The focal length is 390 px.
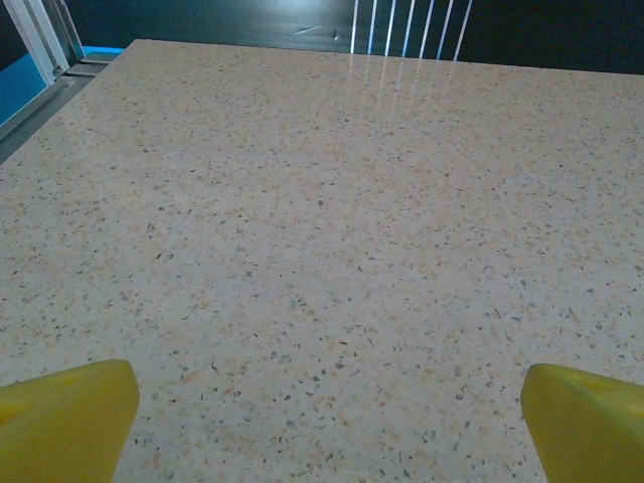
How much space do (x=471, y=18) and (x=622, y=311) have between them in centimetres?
31.8

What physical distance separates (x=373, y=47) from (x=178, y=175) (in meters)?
0.266

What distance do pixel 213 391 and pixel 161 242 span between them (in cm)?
9.7

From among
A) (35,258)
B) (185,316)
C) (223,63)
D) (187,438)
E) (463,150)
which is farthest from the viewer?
(223,63)

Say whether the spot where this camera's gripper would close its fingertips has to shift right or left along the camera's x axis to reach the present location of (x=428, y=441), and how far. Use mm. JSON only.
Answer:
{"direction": "right", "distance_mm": 41}

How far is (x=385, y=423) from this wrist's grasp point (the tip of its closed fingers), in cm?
8.2

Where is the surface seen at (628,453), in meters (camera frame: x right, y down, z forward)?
(0.049, 0.034, 0.062)

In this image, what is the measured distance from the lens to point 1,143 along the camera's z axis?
0.311 meters

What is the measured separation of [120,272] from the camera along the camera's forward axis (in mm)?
207

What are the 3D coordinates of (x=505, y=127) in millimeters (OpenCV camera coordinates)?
(154, -95, 326)

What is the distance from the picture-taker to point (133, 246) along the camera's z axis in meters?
0.220

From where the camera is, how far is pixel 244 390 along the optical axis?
167 millimetres

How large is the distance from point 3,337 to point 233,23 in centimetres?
36.1

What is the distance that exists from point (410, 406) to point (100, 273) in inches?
6.65

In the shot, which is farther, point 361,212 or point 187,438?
point 361,212

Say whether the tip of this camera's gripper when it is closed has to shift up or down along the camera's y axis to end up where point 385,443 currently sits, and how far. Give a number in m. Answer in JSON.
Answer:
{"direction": "down", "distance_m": 0.046}

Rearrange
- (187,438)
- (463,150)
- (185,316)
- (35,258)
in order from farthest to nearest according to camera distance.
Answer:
(463,150) → (35,258) → (185,316) → (187,438)

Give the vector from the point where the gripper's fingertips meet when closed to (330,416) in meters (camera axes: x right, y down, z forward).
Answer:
(0.002, 0.038, 0.068)

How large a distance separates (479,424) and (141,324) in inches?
6.22

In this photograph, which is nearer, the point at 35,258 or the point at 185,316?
the point at 185,316

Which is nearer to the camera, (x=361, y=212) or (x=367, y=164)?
(x=361, y=212)

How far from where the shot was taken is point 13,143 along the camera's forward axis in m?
0.307

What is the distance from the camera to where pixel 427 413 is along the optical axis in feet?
0.536

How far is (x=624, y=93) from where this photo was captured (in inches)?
14.96

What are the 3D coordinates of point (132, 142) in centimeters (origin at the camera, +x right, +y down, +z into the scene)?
(-14.1, -7.3, 28.9)

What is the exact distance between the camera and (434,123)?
325mm

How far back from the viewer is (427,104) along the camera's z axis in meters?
0.348
